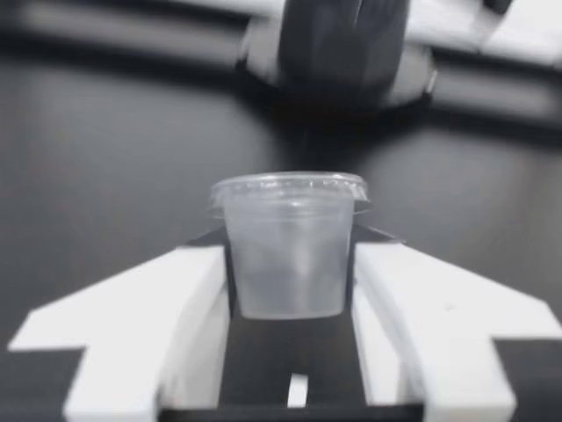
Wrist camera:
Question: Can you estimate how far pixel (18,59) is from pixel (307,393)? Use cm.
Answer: I'd say 42.1 centimeters.

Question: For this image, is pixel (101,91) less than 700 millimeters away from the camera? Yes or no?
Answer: yes

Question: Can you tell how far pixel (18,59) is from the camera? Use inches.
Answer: Estimated at 20.3 inches.

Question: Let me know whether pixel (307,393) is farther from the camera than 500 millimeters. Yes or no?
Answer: no

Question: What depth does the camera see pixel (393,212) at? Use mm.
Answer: Pixel (393,212) sits about 407 millimeters away.

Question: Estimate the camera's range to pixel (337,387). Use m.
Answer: Roughly 0.289 meters.

